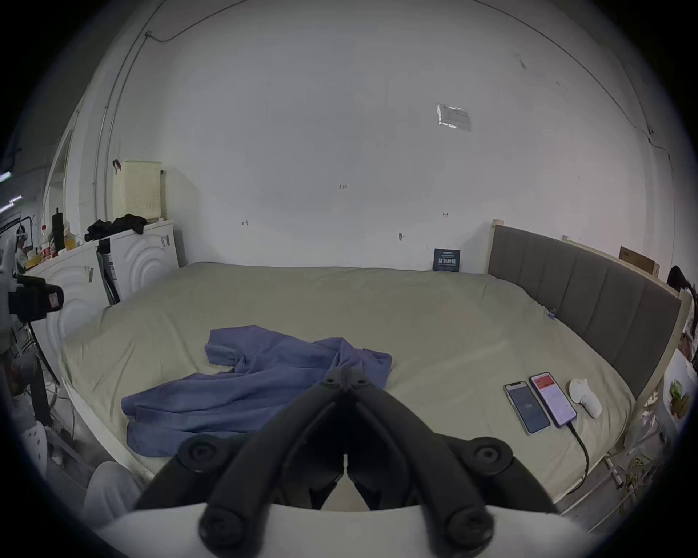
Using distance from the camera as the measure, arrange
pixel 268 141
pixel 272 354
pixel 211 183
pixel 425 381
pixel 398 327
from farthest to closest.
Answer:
pixel 211 183 > pixel 268 141 > pixel 398 327 > pixel 272 354 > pixel 425 381

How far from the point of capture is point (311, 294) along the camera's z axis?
80.2cm

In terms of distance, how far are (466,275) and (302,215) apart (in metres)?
1.01

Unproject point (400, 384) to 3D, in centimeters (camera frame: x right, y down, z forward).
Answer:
(10.7, 22.2, 39.0)

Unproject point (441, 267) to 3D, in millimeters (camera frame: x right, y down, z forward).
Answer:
(574, -72, 1209)

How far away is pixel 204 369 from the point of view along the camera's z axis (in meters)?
0.38

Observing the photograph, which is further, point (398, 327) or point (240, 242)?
point (240, 242)

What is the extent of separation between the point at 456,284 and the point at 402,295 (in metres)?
0.33

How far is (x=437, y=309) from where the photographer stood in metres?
0.69

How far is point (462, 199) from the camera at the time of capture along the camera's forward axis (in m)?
1.07

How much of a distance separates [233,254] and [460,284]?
1.39 metres

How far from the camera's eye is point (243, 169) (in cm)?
108.4

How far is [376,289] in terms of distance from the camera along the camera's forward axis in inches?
34.01

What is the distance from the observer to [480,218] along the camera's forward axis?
1092 millimetres

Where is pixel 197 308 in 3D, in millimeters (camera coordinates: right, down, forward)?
(-564, 110, 628)

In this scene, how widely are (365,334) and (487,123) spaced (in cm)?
145.6

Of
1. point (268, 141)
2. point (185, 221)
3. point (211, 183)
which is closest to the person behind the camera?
point (268, 141)

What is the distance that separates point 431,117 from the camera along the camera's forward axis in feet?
2.99

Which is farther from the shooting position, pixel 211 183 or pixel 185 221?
pixel 185 221

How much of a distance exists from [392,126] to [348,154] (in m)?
0.31

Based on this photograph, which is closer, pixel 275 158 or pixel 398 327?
pixel 398 327

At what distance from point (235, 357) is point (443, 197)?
124.7 cm

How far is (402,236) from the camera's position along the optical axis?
1.17 meters
